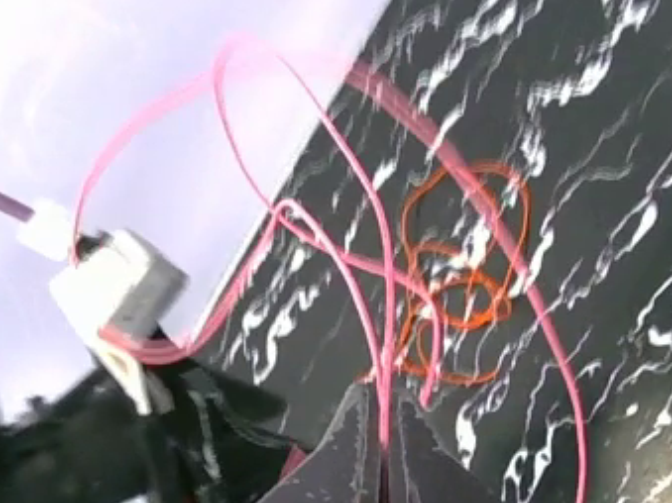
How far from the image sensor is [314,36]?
0.78 m

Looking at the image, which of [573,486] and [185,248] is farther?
[185,248]

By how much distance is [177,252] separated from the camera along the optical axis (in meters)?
0.81

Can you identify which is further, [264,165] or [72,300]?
[264,165]

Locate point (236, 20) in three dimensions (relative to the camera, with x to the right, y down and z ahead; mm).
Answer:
(-89, -210, 731)

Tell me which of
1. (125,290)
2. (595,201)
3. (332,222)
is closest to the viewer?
(125,290)

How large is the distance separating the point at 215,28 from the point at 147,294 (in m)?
0.43

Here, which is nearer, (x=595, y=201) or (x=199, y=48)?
(x=595, y=201)

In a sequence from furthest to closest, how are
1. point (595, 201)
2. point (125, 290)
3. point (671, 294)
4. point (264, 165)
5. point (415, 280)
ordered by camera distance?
point (264, 165) > point (415, 280) > point (595, 201) > point (671, 294) > point (125, 290)

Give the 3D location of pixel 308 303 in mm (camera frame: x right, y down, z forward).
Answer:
(-24, 47, 684)

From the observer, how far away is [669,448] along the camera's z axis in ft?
1.45

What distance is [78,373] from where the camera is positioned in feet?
2.66

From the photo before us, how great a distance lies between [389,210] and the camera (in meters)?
0.65

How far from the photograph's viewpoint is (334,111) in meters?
0.74

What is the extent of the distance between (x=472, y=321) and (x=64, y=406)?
0.980ft

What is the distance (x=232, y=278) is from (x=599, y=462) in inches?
16.24

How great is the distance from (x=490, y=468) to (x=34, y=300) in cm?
46.2

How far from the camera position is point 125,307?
0.34 meters

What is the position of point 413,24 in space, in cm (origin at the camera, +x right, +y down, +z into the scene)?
(6.9, -20.1, 70.0)

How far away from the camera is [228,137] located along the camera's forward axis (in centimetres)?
77.8

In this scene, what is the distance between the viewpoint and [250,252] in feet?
2.49

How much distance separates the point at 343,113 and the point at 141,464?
0.44 m

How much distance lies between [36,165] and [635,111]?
0.49m
